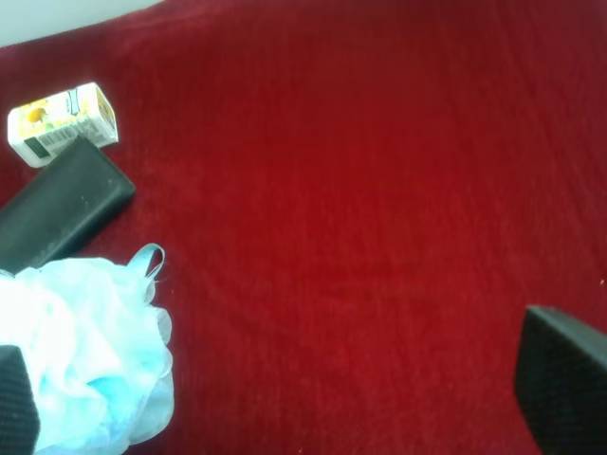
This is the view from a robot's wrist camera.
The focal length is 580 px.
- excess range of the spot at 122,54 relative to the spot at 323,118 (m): 0.087
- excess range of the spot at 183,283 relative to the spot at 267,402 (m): 0.056
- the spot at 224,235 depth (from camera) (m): 0.443
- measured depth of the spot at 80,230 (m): 0.444
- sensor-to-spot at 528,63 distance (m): 0.487
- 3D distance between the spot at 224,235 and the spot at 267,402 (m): 0.135
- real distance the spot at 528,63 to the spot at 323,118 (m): 0.175
